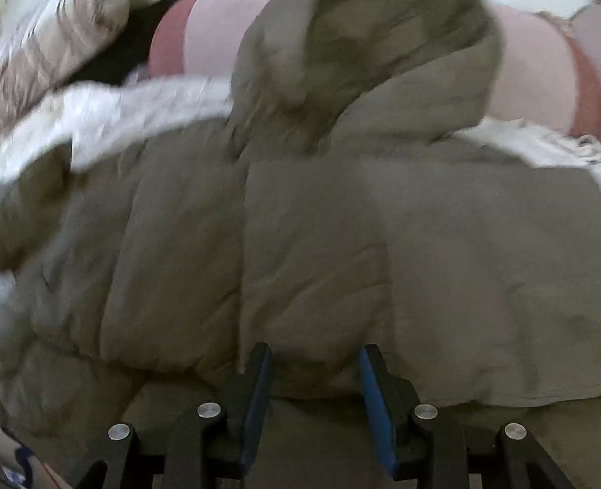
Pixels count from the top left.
**Question:** please estimate depth for the point at (x=218, y=161)
Measure in centimeters. Leave out the unit.
**Answer:** 24.2

**Question:** Can you tell me whether the point at (x=454, y=121) or the jacket near (x=320, y=248) is closer to the camera?
**Answer:** jacket near (x=320, y=248)

**Question:** From where this photo was taken, how far away is the point at (x=269, y=154), in centimeters? Leave out the unit.
**Answer:** 24.6

**Question:** Taking depth into account, what's the distance between the point at (x=269, y=154) and the jacket near (x=320, y=248), in centimeters? Leave out the unit.
**Answer:** 12.4

**Question:** What is the distance between the point at (x=218, y=161) and the point at (x=314, y=9), measured point to point, in centimeters? Leave out the unit.
**Answer:** 17.9

**Question:** Give the depth of the point at (x=436, y=429) relative to the camera. Measure in centimeters. Leave out the unit.
**Answer:** 6.2

